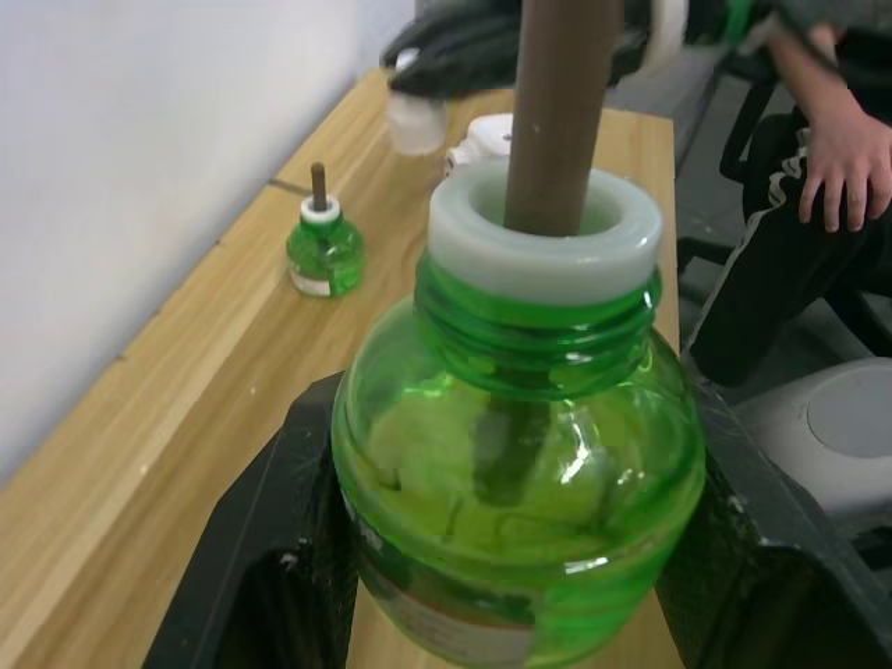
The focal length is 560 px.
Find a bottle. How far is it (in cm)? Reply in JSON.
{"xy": [324, 247], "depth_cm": 31.5}
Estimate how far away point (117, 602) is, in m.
0.206
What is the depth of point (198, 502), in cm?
23.4
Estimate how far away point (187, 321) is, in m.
0.312
